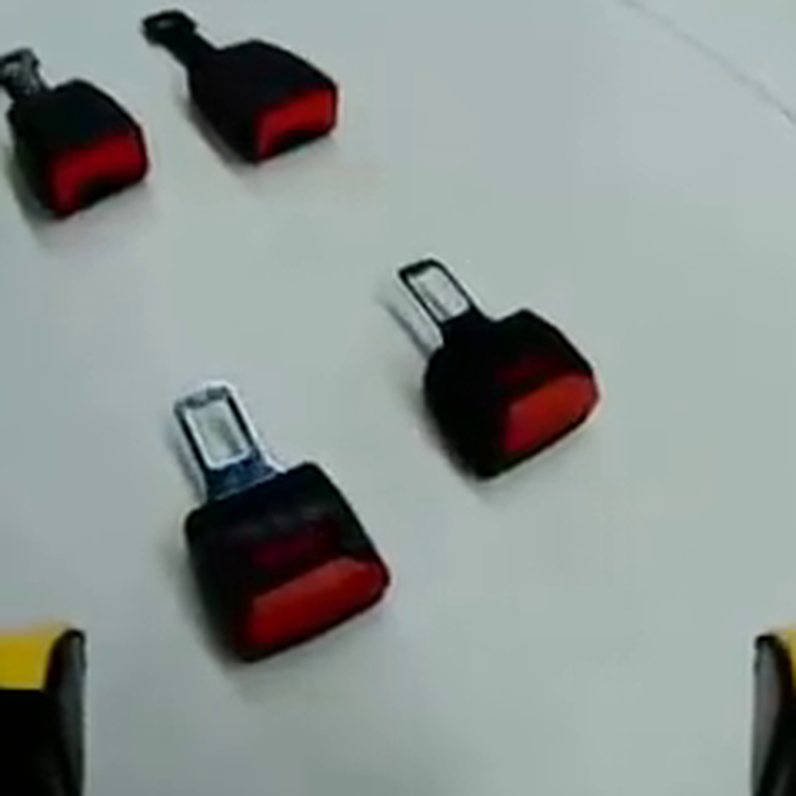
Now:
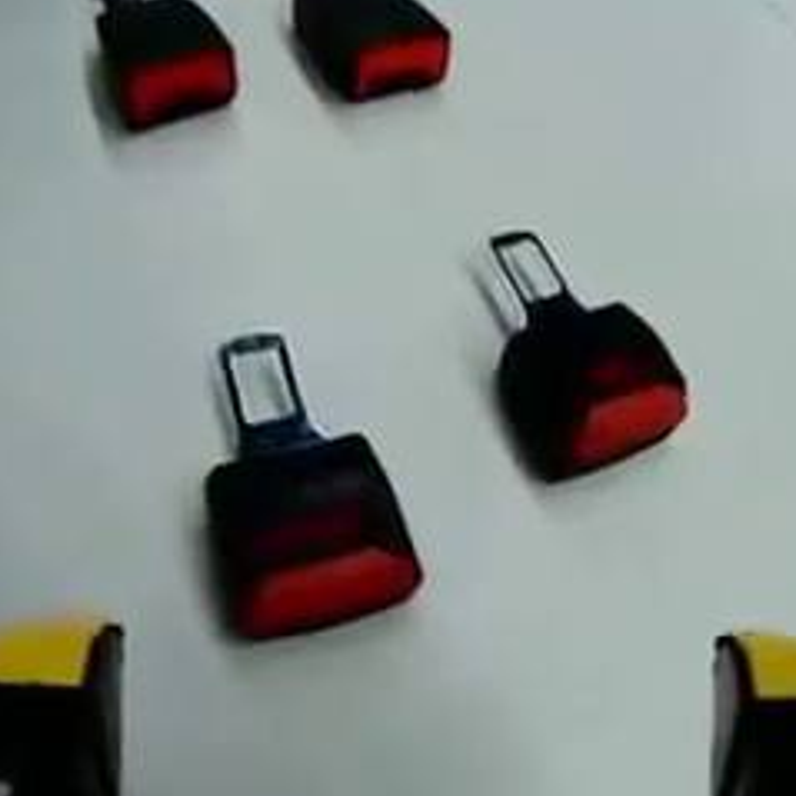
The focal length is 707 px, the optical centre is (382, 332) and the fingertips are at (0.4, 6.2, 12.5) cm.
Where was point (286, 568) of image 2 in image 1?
[268, 590]
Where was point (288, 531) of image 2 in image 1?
[263, 557]
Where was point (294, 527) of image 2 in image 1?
[269, 553]
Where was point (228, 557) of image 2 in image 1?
[214, 589]
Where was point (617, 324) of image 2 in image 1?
[524, 329]
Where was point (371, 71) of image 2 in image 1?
[269, 131]
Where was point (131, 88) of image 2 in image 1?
[52, 176]
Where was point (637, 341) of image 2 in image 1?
[544, 340]
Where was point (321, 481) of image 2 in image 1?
[285, 509]
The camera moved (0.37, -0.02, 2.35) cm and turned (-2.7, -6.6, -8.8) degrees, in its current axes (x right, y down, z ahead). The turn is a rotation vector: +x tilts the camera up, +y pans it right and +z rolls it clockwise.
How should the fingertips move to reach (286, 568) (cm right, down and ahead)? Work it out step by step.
Match in image 1: (268, 590)
Lens distortion: too large to triangulate
Estimated depth ~ 16.3 cm
Right of the camera ~ -2.3 cm
Down from the camera ~ 5.7 cm
From the fingertips = (right, down, depth) - fingertips = (-2.3, 5.7, 16.3) - (0.4, 6.2, 12.5) = (-2.7, -0.5, 3.8) cm
Between the fingers? no
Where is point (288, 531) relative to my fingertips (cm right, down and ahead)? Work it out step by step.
Match in image 1: (263, 557)
Lens distortion: too large to triangulate
Estimated depth ~ 16.7 cm
Right of the camera ~ -2.3 cm
Down from the camera ~ 4.9 cm
From the fingertips = (right, down, depth) - fingertips = (-2.3, 4.9, 16.7) - (0.4, 6.2, 12.5) = (-2.7, -1.3, 4.2) cm
Between the fingers? no
